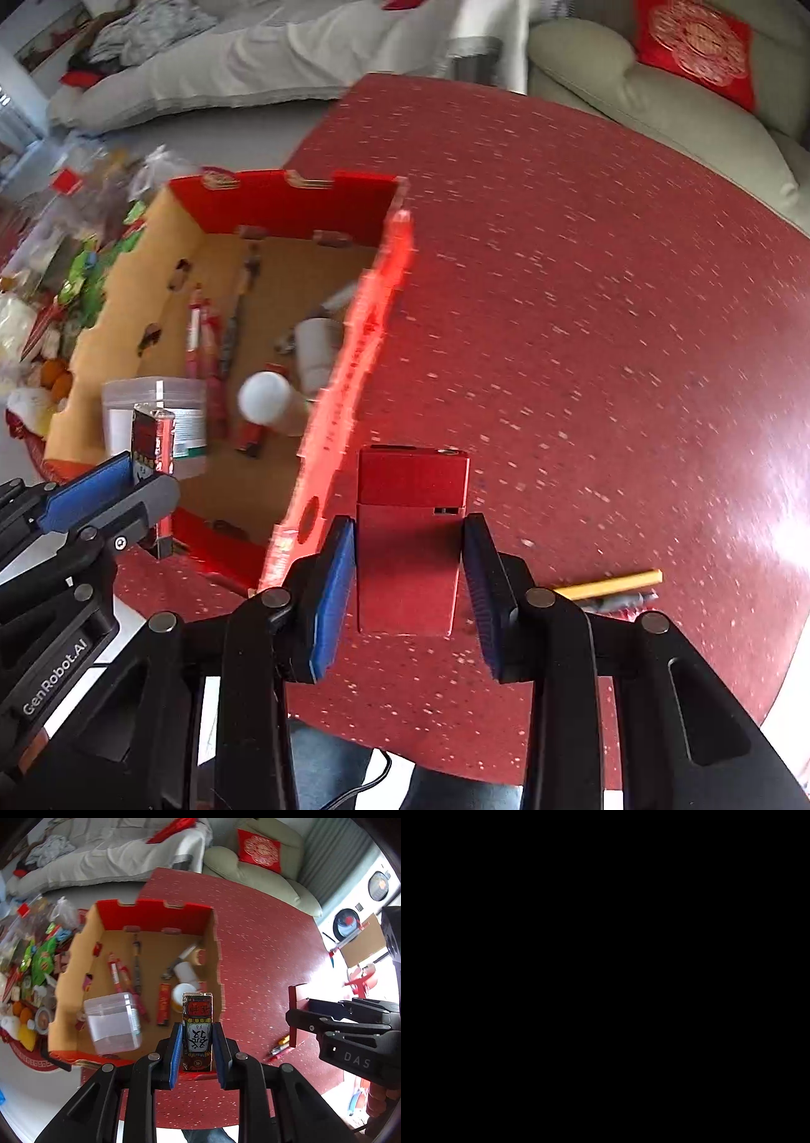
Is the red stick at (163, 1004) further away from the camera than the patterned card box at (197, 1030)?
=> yes
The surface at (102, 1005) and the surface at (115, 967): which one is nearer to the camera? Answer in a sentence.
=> That's the surface at (102, 1005).
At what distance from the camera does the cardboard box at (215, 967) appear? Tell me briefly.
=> 24.8 cm or so.
